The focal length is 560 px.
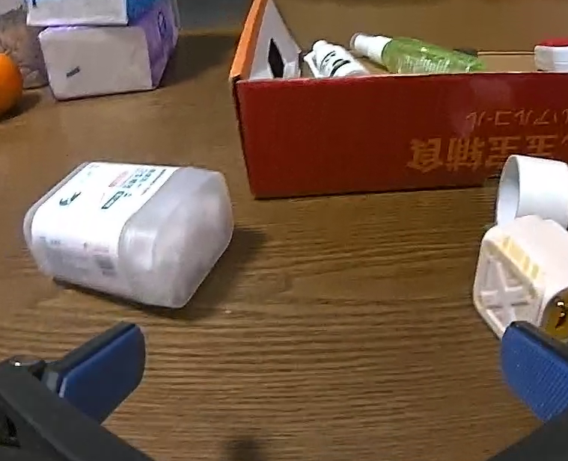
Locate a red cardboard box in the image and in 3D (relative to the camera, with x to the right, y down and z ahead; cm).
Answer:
(477, 132), at (10.1, -5.1, 27.8)

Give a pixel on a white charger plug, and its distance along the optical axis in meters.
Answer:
(537,285), 0.182 meters

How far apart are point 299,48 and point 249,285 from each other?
0.291 metres

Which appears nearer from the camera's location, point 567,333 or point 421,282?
point 567,333

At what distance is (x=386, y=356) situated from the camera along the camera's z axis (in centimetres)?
21.5

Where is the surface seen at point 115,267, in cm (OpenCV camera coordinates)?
(-7.1, 1.6, 22.9)

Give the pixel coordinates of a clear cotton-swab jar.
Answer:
(129, 233)

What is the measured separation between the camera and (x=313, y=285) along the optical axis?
25.3 cm

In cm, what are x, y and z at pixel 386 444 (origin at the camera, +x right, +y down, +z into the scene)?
(3.4, 7.5, 18.2)

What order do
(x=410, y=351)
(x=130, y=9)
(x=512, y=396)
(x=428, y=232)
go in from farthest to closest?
(x=130, y=9) → (x=428, y=232) → (x=410, y=351) → (x=512, y=396)

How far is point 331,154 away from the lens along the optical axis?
290 millimetres

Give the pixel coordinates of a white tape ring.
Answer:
(537, 188)

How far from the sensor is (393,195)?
0.996ft

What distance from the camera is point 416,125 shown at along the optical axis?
10.93 inches

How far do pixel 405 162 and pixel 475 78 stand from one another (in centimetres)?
5.9

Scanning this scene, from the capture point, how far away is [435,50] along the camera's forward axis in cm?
40.3

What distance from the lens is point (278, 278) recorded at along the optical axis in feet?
0.849

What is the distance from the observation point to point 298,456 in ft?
0.598

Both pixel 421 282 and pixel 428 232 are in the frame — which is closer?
pixel 421 282

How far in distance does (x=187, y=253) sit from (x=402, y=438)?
11.7cm

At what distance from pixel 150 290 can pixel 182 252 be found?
21mm
